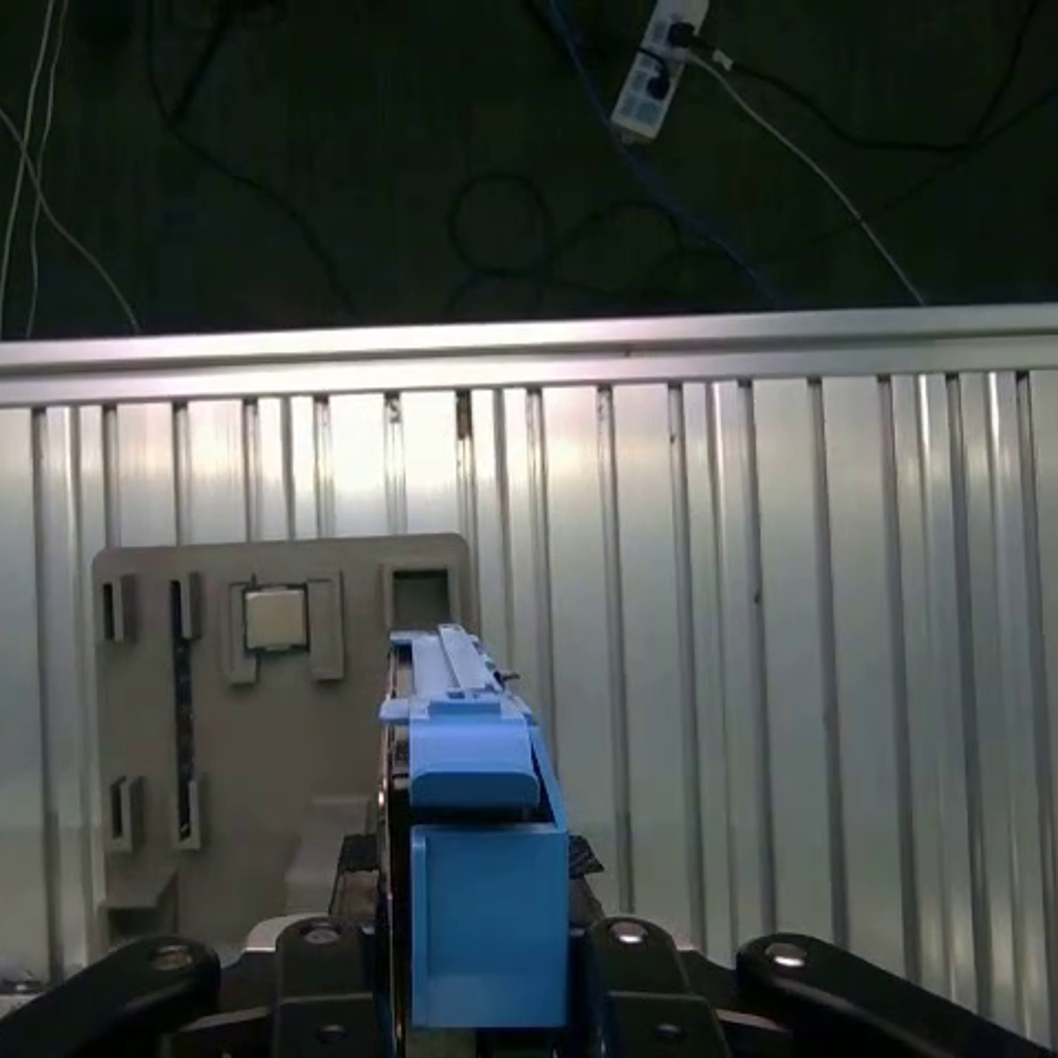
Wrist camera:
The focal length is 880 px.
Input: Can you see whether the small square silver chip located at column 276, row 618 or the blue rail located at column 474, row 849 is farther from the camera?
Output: The small square silver chip is the farther one.
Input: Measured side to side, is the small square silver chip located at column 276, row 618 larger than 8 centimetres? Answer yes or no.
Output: no
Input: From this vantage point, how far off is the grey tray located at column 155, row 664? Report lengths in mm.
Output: Somewhere near 480 millimetres.
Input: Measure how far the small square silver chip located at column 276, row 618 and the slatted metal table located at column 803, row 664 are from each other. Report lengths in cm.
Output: Somewhere around 30 centimetres.
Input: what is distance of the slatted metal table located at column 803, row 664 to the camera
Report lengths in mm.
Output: I'd estimate 492 millimetres.
